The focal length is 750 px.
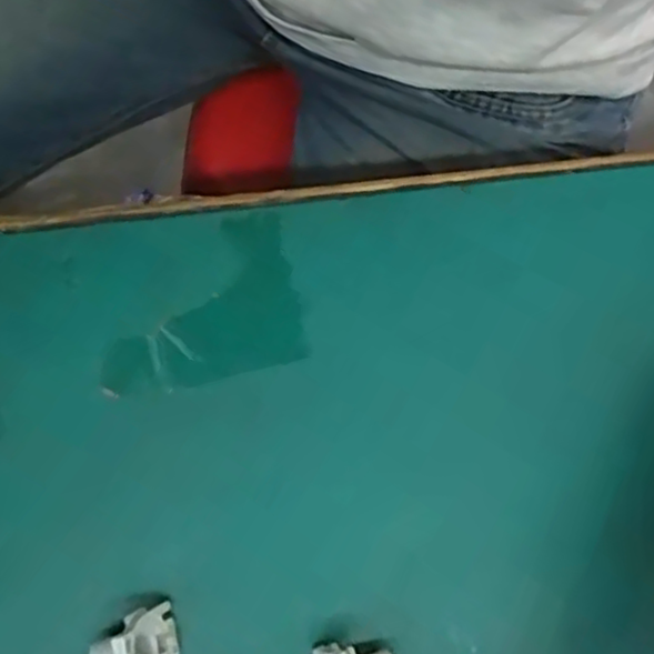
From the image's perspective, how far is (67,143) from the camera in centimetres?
44.9

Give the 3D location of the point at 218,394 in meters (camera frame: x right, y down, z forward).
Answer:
(-0.031, 0.017, 0.218)

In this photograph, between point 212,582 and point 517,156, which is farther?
point 517,156

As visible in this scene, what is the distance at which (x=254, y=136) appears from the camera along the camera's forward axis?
0.522 meters

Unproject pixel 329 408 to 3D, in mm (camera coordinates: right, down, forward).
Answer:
(0, 20, 221)

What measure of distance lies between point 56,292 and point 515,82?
0.929 feet

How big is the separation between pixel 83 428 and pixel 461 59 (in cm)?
26.7

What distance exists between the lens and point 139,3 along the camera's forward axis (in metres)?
0.420

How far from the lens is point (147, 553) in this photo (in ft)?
0.699

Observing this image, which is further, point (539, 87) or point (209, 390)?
point (539, 87)

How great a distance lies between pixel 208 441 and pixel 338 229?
7.0cm

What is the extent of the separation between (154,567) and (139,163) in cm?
79.2

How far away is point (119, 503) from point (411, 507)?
0.078 metres

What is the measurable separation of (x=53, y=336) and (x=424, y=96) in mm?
261

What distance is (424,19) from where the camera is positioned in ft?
1.151

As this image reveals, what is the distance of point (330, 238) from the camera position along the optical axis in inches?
8.91

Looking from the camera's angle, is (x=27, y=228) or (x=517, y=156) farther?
(x=517, y=156)

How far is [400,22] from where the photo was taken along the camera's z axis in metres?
0.352

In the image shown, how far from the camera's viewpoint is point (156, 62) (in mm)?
443

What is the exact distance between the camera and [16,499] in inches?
8.38

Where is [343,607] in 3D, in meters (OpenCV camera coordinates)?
(0.004, 0.069, 0.216)
